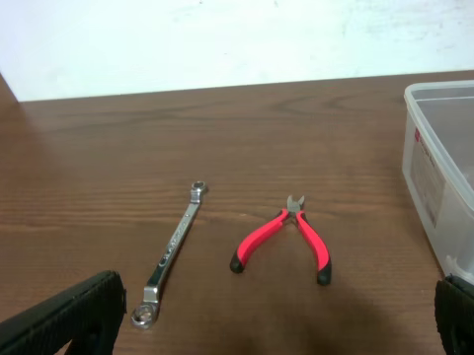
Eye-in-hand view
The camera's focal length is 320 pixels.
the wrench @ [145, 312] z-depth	26 cm
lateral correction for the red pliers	Left: 2 cm
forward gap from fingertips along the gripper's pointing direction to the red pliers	17 cm
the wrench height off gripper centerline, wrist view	Down: 14 cm
